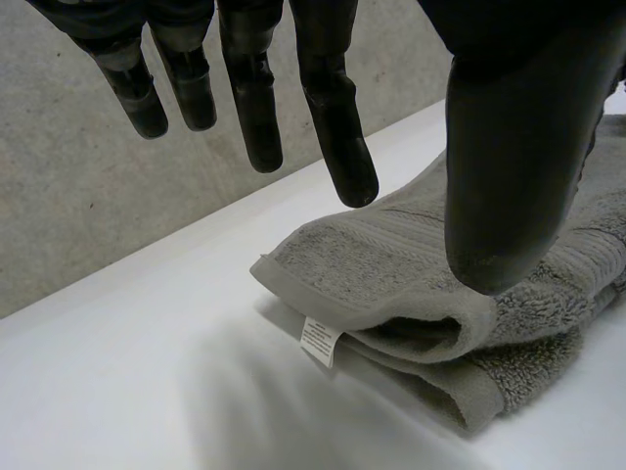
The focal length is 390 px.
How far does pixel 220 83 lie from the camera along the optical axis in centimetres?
68.6

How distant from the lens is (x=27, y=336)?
0.488 metres

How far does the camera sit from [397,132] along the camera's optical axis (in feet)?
2.555

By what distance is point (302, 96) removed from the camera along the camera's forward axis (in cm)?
76.4

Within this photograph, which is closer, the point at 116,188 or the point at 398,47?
the point at 116,188

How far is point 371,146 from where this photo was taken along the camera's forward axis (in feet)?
2.486

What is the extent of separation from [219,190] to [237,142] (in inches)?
3.78

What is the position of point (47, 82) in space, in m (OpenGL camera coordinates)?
(-0.400, 0.233, -0.570)

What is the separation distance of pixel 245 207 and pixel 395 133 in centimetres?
34.1

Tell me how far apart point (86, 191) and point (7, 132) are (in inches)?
5.06

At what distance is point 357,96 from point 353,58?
3.01 inches

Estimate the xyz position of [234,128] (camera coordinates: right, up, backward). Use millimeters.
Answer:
(-148, 203, -712)

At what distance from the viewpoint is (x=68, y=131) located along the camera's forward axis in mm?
595

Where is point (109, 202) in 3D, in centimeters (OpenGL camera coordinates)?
(-34.3, 6.0, -63.9)

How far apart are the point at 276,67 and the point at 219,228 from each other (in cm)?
33.9

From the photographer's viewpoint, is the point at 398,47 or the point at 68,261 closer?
the point at 68,261

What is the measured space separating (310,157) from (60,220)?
0.463 meters

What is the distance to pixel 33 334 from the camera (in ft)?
1.603

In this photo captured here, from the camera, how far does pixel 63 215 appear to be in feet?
2.011

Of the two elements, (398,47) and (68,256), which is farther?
(398,47)

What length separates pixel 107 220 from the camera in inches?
25.32
